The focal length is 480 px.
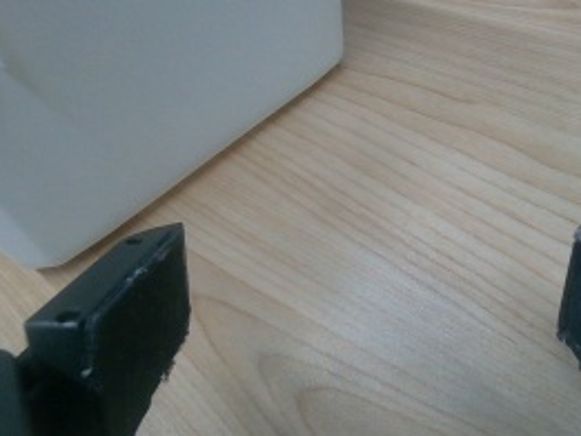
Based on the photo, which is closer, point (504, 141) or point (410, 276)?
point (410, 276)

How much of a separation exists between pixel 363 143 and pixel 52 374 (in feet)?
0.465

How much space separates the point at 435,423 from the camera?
0.365 feet

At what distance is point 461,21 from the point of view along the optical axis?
0.770 feet

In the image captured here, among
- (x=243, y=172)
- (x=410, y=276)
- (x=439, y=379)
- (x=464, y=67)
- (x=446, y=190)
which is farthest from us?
(x=464, y=67)

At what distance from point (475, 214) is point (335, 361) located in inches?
2.61

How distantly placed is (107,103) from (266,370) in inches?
3.50

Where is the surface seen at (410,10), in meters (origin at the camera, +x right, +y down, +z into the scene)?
(0.063, -0.108, 0.249)

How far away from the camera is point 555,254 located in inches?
5.36

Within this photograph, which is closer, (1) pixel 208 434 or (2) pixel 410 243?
(1) pixel 208 434

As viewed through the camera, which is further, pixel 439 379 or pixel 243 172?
pixel 243 172

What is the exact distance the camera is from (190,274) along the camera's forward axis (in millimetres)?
156

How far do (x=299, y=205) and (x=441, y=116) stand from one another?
70 millimetres

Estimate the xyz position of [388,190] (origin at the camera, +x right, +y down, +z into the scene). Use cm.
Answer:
(3.4, -1.0, 16.5)

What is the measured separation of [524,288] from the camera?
0.430 ft

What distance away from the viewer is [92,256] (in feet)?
0.551

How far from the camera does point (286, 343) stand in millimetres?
133

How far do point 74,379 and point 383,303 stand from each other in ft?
0.295

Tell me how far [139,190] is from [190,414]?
7.8 cm

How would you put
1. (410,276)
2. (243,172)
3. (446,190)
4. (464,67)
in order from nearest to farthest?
1. (410,276)
2. (446,190)
3. (243,172)
4. (464,67)

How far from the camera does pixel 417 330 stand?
129 mm

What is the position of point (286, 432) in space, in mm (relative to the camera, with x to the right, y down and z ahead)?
(-1, 53, 117)

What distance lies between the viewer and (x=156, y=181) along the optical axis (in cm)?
17.1
